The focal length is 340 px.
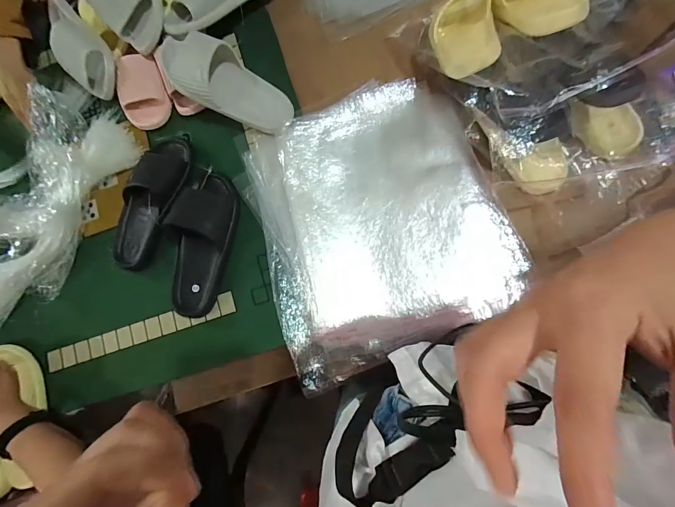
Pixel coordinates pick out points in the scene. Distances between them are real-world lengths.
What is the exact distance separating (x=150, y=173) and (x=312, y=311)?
381 millimetres

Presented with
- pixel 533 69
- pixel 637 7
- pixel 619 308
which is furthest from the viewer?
pixel 637 7

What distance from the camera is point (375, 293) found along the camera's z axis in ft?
1.87

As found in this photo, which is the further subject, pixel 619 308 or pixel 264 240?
pixel 264 240

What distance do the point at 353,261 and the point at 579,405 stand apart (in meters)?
0.47

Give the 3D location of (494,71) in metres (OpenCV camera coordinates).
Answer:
(0.234, -0.271, 0.508)

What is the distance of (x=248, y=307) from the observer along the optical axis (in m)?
0.62

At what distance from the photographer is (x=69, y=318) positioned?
0.68 meters

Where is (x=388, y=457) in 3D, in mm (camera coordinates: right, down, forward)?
(44, 177, 297)

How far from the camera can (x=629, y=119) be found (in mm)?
545

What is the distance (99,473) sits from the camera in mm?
147

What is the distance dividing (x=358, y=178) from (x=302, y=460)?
1053 millimetres

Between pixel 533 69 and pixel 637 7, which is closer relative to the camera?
pixel 533 69

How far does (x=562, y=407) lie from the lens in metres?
0.12

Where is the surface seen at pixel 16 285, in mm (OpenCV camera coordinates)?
(-603, 61, 642)

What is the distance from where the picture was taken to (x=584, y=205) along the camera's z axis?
1.840 ft

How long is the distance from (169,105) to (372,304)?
56.0 cm

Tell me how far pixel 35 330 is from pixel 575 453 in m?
0.87

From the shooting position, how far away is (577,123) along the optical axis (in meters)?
0.58

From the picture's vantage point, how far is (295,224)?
0.60m

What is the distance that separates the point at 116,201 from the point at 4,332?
324 mm

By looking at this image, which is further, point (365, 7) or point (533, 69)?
point (365, 7)

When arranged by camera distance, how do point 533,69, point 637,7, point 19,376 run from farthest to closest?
point 19,376 → point 637,7 → point 533,69
